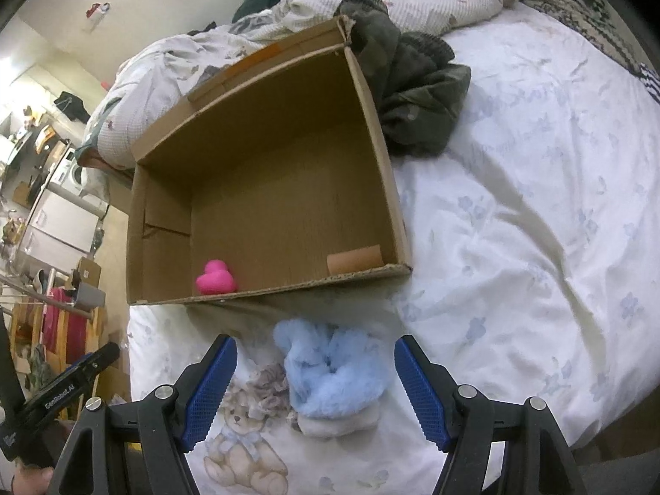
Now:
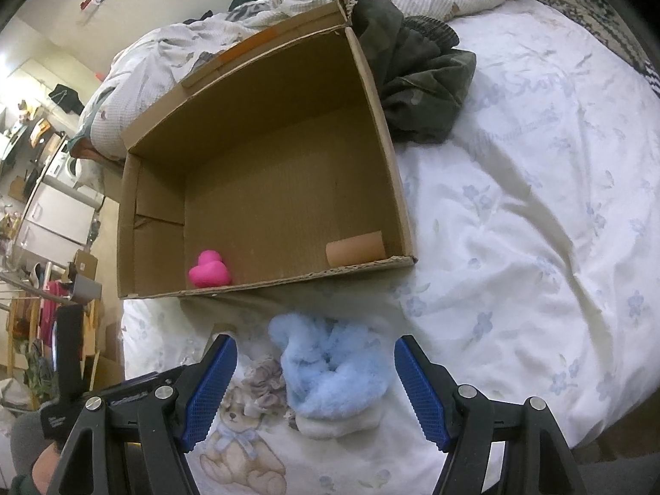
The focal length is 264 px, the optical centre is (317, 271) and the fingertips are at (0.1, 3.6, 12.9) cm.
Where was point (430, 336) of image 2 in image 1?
[426, 341]
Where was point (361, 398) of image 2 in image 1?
[359, 399]
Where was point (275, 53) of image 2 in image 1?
[279, 71]
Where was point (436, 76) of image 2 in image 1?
[431, 91]
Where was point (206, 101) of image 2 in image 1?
[213, 116]
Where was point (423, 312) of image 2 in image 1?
[419, 318]
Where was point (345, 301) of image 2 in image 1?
[345, 308]
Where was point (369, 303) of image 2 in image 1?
[367, 310]
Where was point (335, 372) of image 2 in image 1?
[335, 375]
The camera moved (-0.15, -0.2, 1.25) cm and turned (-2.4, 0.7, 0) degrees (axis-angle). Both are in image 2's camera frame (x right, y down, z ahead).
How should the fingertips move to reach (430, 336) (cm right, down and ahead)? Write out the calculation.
Same point in image 1: (426, 341)
Lens distortion: small
Without the rotation = (426, 341) rotated by (2.4, -0.7, 0) degrees = (421, 329)
Parallax in x = 421 − 430 = -9 px, too small to triangulate
Depth ≈ 16.6 cm
Right of the camera ≈ 7.8 cm
Down from the camera ≈ 4.5 cm
Offset = (right, down, depth) − fingertips = (7.8, 4.5, 16.6) − (0.1, 3.6, 12.9) = (7.7, 0.9, 3.7) cm
Would the fingertips close on that exact spot? no
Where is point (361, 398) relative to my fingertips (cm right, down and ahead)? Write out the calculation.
Same point in image 1: (359, 399)
Lens distortion: small
Without the rotation = (359, 399) rotated by (2.4, -0.7, 0) degrees = (355, 385)
Parallax in y = 385 − 398 = -13 px
Pixels from centre = 385 − 271 = 114 px
Depth = (focal length × move down − pixels from centre × move ahead) ÷ parallax = (264 × (-0.2) − 114 × 1.25) ÷ (-13) = (-52.8 − 142.5) ÷ (-13) = -195.3 ÷ (-13) = 15.0 cm
Right of the camera ≈ 2.7 cm
Down from the camera ≈ 8.0 cm
Offset = (right, down, depth) − fingertips = (2.7, 8.0, 15.0) − (0.1, 3.6, 12.9) = (2.6, 4.4, 2.1) cm
Would the fingertips close on that exact spot? no
